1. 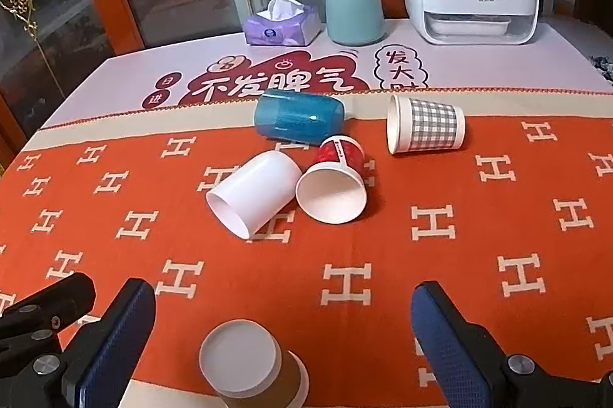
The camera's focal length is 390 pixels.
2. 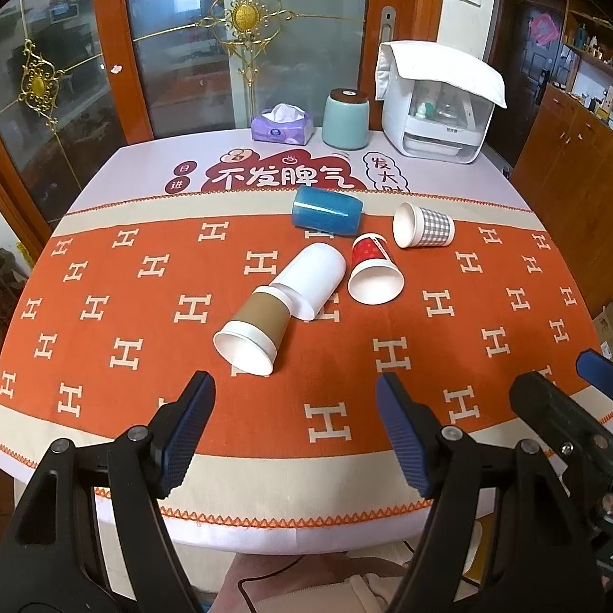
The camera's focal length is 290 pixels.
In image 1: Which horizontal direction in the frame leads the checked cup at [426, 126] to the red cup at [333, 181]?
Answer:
left
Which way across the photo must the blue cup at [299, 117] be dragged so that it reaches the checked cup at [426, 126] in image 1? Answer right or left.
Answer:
right
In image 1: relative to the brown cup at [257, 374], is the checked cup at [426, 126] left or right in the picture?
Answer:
right
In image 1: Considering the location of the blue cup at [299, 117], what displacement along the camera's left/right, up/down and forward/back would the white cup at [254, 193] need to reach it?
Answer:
51 mm right, 98 mm up and 89 mm forward
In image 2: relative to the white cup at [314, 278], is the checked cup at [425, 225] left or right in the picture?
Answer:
right
